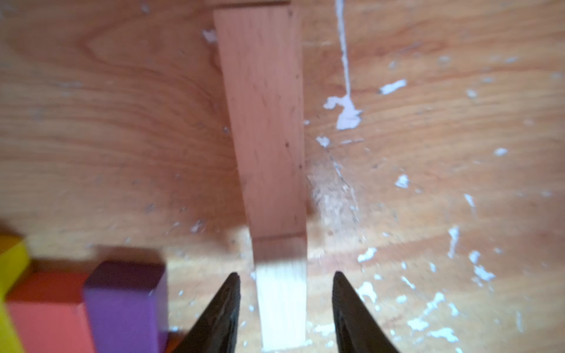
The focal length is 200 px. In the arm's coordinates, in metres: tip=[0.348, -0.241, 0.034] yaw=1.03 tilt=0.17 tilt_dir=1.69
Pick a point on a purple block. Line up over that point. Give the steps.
Purple block: at (124, 291)
Spot straight below the gripper: (286, 281)
Gap right in the picture ≈ -0.073 m
Gap up in the picture ≈ 0.003 m
Picture right, in the arm's axes = (cos(yaw), sin(yaw)) = (cos(1.03), sin(1.03)) = (0.515, 0.857)
Picture up, in the arm's axes = (-sin(yaw), cos(yaw)) = (-0.857, 0.515)
Move = gap right × picture right + gap up × picture up = -0.073 × (0.515, 0.857) + 0.003 × (-0.857, 0.515) = (-0.040, -0.061) m
Target = tip + move = (0.348, -0.241) + (-0.040, -0.061) = (0.308, -0.302) m
Length of the move = √((-0.040)² + (-0.061)²) = 0.073 m
Lined up before the move (within 0.02 m)? 0.073 ≥ 0.02, so no
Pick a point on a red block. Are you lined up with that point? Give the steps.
Red block: at (51, 318)
Spot straight below the gripper: (286, 281)
Gap right in the picture ≈ -0.106 m
Gap up in the picture ≈ -0.009 m
Picture right, in the arm's axes = (cos(yaw), sin(yaw)) = (cos(1.03), sin(1.03)) = (0.515, 0.857)
Picture up, in the arm's axes = (-sin(yaw), cos(yaw)) = (-0.857, 0.515)
Move = gap right × picture right + gap up × picture up = -0.106 × (0.515, 0.857) + (-0.009) × (-0.857, 0.515) = (-0.047, -0.095) m
Target = tip + move = (0.348, -0.241) + (-0.047, -0.095) = (0.301, -0.336) m
Length of the move = √((-0.047)² + (-0.095)²) = 0.106 m
Lined up (within 0.02 m)? 0.106 ≥ 0.02, so no
